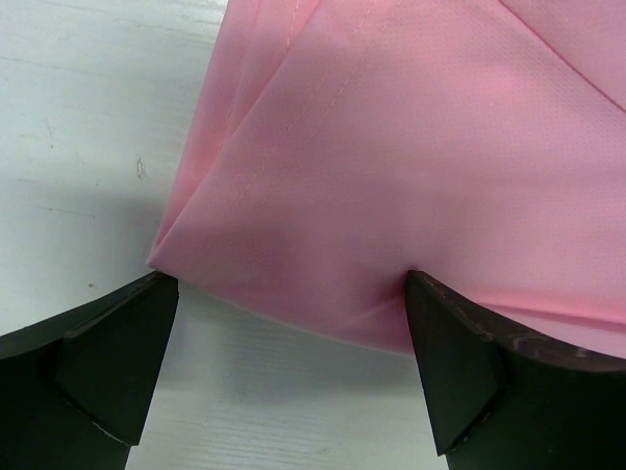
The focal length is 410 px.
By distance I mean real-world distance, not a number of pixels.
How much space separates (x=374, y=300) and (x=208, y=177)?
0.07 m

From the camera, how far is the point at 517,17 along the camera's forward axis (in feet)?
0.39

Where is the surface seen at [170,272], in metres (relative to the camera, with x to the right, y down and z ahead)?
(-0.052, 0.014, 0.149)

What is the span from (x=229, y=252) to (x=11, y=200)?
7.8 cm

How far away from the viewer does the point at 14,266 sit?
14.9cm

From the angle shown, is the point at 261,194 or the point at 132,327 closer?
the point at 132,327

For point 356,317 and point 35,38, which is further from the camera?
point 356,317

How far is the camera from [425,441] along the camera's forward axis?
18.4 centimetres

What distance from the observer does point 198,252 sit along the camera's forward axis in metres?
0.14

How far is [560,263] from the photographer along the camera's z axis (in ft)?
0.48

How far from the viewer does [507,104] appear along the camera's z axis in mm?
127

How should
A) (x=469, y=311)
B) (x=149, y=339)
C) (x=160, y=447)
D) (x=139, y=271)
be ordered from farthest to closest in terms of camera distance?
(x=160, y=447) > (x=139, y=271) > (x=149, y=339) > (x=469, y=311)

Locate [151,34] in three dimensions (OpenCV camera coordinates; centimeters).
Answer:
(-4.8, -6.0, 12.0)

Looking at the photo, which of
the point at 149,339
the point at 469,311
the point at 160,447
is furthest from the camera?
the point at 160,447

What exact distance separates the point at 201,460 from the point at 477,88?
0.19 m

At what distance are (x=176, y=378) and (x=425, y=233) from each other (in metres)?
0.12

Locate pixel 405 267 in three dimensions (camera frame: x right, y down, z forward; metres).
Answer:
(0.034, 0.012, 0.150)

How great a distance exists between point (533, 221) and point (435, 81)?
0.06 m

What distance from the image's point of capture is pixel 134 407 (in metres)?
0.11

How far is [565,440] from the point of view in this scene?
0.06 metres

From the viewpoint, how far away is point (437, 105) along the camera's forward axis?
0.420 feet

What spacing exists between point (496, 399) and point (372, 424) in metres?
0.12

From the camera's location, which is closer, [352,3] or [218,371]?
[352,3]
